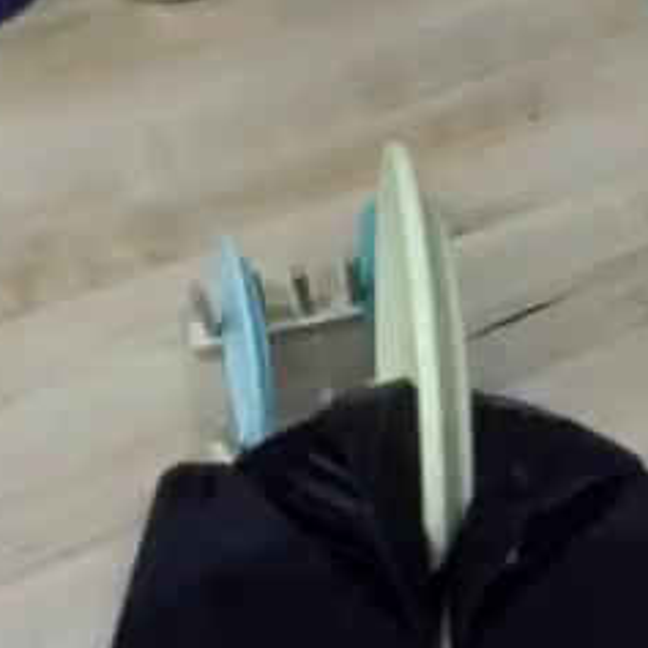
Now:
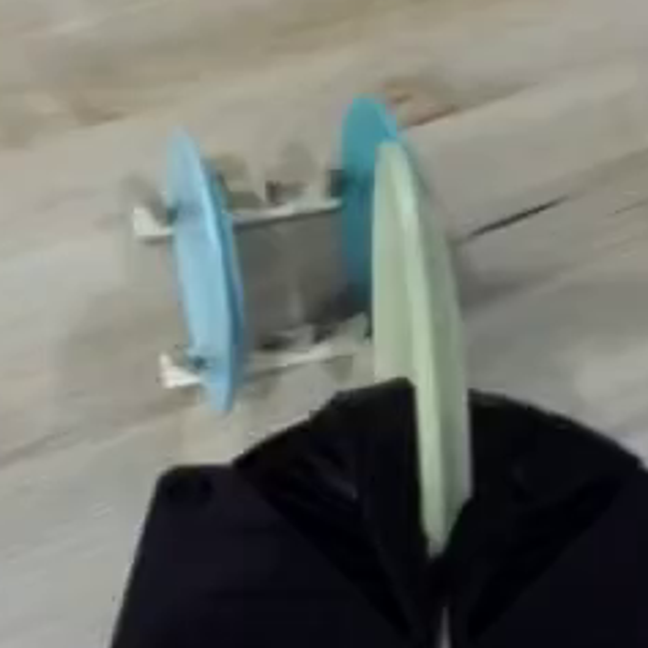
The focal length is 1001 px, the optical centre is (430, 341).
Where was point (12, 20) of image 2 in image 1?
[94, 191]
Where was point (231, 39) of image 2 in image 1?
[270, 192]
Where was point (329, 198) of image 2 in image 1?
[354, 304]
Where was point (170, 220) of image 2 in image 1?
[219, 331]
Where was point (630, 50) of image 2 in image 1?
[609, 174]
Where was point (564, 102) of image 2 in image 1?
[555, 219]
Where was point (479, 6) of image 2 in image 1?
[476, 151]
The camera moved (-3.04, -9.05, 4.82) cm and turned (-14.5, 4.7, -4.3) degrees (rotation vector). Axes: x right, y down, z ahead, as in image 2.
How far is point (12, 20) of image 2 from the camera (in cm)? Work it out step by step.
In image 1: (94, 191)
Lens distortion: small
Corrected for the turn = (94, 191) rotated by (14.5, -4.7, 4.3) degrees = (-8, -126)
Parallax in y = -126 - 20 = -146 px
Pixels from centre = -126 - 341 = -467 px
Depth = (focal length * move down - pixels from centre * move ahead) / parallax = (1001 * (-9.05) - (-467) * 4.82) / (-146) = (-9059.05 - (-2250.94)) / (-146) = -6808.11 / (-146) = 46.6 cm
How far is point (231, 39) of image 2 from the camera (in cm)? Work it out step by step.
In image 1: (270, 192)
Lens distortion: small
Corrected for the turn = (270, 192) rotated by (14.5, -4.7, 4.3) degrees = (191, -105)
Parallax in y = -105 - 39 = -144 px
Pixels from centre = -105 - 341 = -446 px
Depth = (focal length * move down - pixels from centre * move ahead) / parallax = (1001 * (-9.05) - (-446) * 4.82) / (-144) = (-9059.05 - (-2149.72)) / (-144) = -6909.33 / (-144) = 48.0 cm
